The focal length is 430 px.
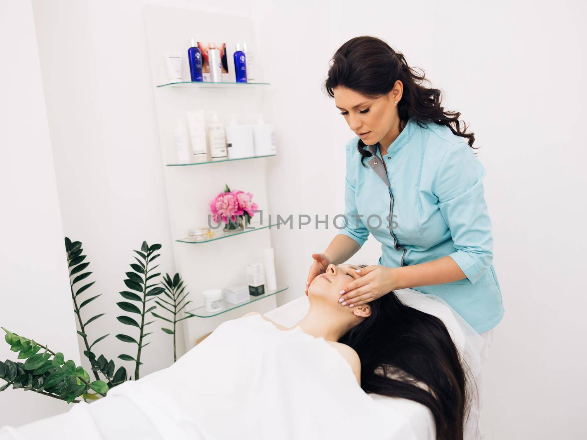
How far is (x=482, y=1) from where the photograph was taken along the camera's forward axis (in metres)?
1.61

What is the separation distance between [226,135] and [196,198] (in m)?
0.31

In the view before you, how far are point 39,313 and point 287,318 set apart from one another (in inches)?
31.0

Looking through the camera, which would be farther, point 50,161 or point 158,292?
point 158,292

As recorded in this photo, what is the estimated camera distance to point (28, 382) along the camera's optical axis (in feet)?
4.09

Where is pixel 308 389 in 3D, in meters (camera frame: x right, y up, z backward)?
(0.04, -0.40, -1.02)

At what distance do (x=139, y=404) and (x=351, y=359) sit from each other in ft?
1.68

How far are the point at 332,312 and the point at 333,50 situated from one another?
1.49 m

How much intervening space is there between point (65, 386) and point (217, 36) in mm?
1503

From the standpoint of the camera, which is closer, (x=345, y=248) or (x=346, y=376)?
(x=346, y=376)

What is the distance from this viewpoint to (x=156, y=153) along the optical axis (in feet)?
6.22

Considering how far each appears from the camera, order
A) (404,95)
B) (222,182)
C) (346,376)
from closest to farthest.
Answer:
(346,376) < (404,95) < (222,182)

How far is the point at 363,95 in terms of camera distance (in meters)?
1.17

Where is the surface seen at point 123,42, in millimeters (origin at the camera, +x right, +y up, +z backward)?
(-683, 713, -1750)

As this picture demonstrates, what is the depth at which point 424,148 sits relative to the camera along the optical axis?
49.7 inches

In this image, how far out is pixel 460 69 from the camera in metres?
1.72

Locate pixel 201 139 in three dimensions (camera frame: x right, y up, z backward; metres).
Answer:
(-0.38, 0.34, -1.82)

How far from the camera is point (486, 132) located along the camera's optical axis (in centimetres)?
169

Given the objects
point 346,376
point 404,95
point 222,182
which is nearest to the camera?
point 346,376

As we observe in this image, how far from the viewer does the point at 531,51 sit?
1.52 m

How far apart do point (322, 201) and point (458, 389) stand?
4.50ft

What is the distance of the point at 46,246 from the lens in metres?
1.37

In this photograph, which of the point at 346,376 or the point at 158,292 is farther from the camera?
the point at 158,292
